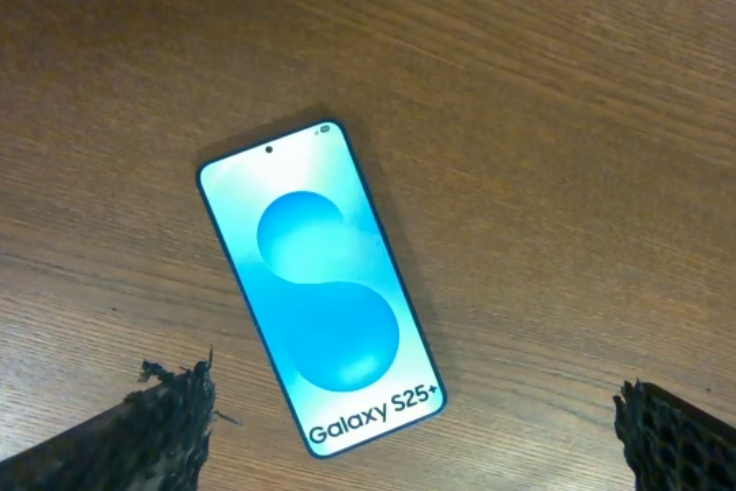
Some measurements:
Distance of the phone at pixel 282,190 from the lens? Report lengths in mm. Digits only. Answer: 216
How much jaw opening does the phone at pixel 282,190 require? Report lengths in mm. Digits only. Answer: 75
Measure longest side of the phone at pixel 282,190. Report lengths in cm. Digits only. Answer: 15.7
